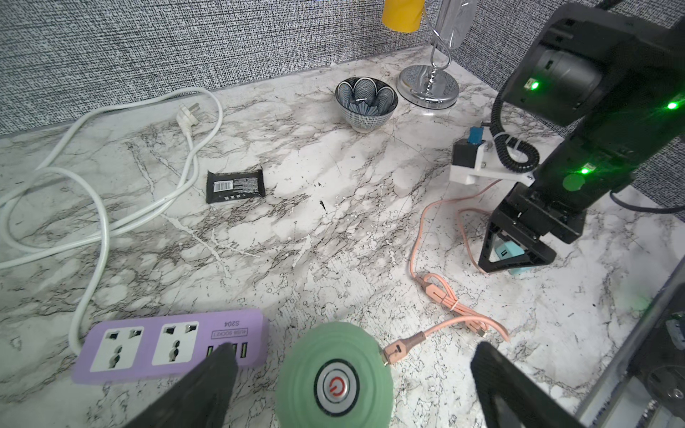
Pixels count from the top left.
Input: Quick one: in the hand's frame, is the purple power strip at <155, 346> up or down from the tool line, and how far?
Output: 10.9 cm down
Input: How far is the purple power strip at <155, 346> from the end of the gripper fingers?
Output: Around 22.4 cm
